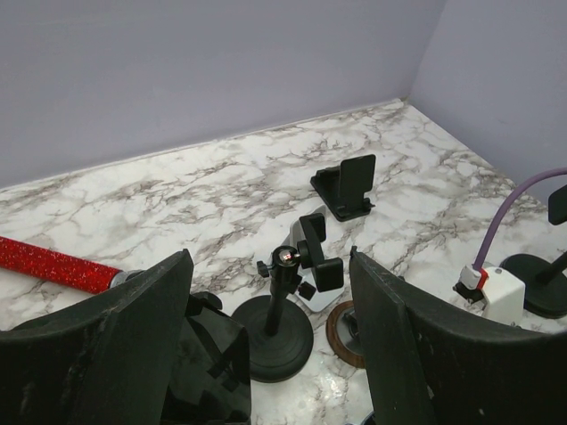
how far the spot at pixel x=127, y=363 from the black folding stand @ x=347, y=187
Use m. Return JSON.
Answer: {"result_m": 0.517}
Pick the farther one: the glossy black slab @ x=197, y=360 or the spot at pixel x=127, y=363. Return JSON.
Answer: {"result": "glossy black slab @ x=197, y=360"}
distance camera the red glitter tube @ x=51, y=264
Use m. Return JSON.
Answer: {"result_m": 0.449}
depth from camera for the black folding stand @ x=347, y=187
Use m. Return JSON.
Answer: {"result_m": 0.578}
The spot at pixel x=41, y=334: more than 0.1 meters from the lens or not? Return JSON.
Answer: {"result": false}
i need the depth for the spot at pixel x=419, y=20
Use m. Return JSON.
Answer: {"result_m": 0.793}
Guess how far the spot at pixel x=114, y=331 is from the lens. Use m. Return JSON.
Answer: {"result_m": 0.082}
